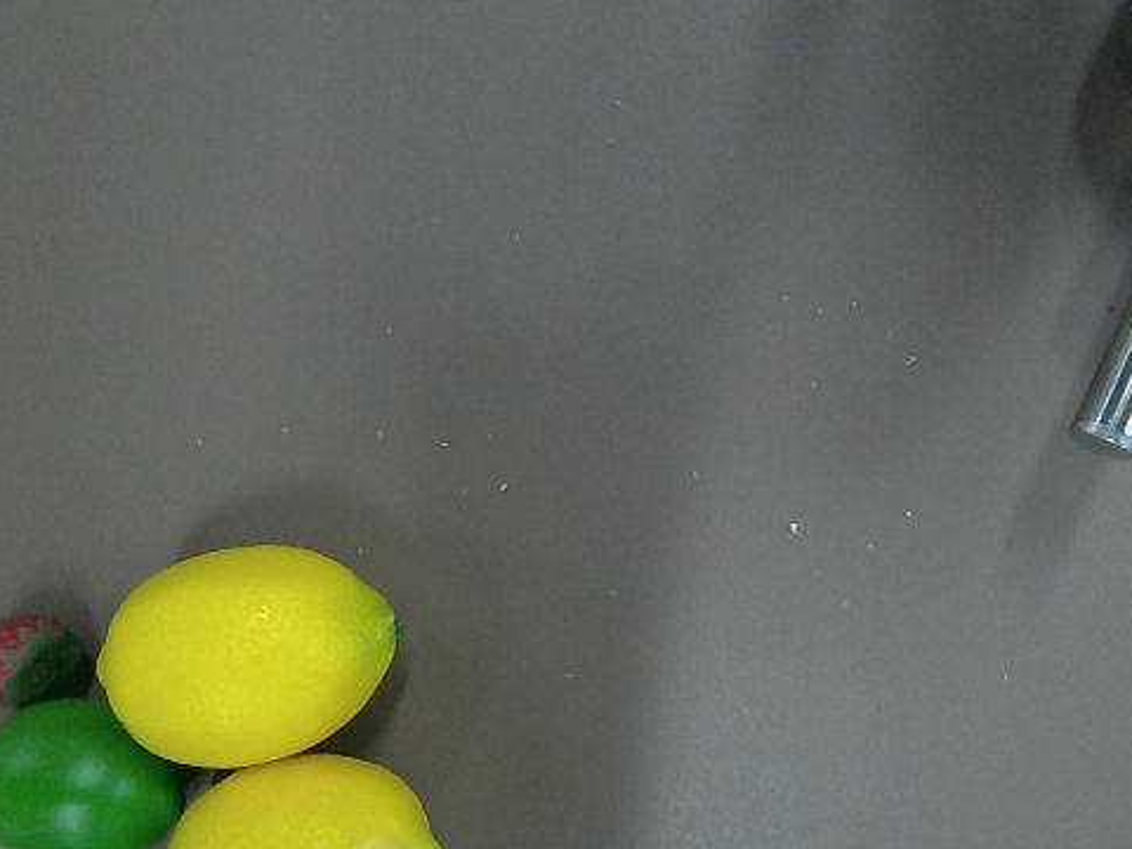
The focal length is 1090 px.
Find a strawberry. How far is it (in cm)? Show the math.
Location: (31, 661)
Edges: (22, 617), (38, 700)
Apparent size = √((38 - 22)² + (700 - 617)²) = 85 px
Physical size ≈ 2.8 cm
Distance from the camera = focal length × physical size / apparent size = 1090 × 2.8 / 85 = 35.9 cm
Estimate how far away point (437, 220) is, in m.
0.363
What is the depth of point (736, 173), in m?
0.354
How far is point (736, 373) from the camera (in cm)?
35.6
